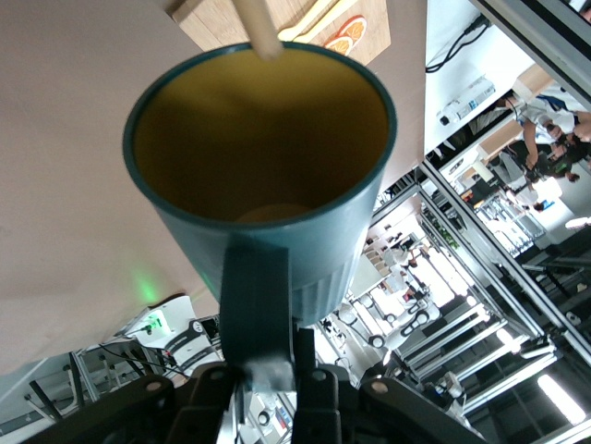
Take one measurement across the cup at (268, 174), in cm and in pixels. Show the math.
Actual span ≈ 8.0 cm
Opposite edges: (123, 130), (372, 207)
Span in pixels = √((372 − 123)² + (207 − 130)²) = 261 px
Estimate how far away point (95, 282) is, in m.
0.74
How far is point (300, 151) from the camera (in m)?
0.16
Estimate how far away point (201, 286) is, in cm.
121.4
